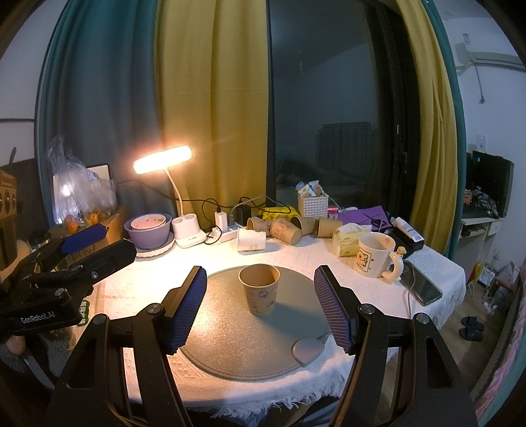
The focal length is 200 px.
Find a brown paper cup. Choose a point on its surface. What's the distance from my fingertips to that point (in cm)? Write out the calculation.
Where the fingertips would meet: at (262, 270), depth ≈ 12.9 cm
Brown paper cup: at (258, 279), depth ≈ 38.4 cm
Forward = object depth - fingertip depth = 38.4 - 12.9 = 25.5 cm
Right of the fingertips ≈ -0.5 cm
Down from the fingertips ≈ 9.0 cm
Distance = sqrt(forward^2 + right^2 + down^2) = sqrt(25.5^2 + (-0.5)^2 + 9.0^2) = 27.0 cm
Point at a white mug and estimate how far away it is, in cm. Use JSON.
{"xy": [375, 254], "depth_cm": 41.0}
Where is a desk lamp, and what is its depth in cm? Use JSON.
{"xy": [189, 235], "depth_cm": 66.1}
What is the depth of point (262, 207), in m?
0.78
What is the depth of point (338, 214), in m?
0.72
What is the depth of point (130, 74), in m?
0.46
